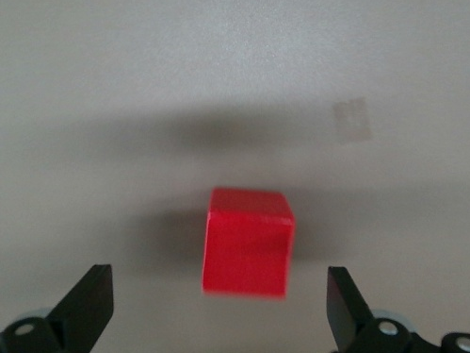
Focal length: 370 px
distance from the red block located at (251, 222) to the small pale scrap located at (350, 115) is roughly 105 mm
To fit around the red block, the fingers should spread 49 mm.
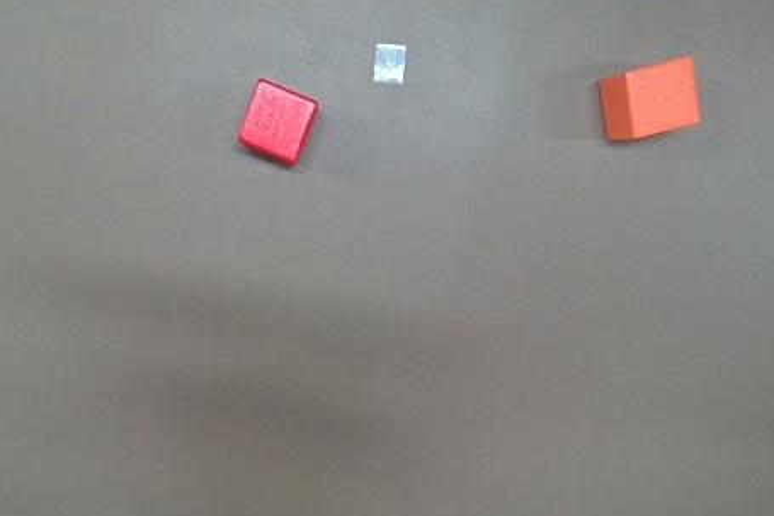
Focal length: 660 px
distance from the red block located at (279, 114) to the small pale scrap located at (390, 63) is roughly 106 mm
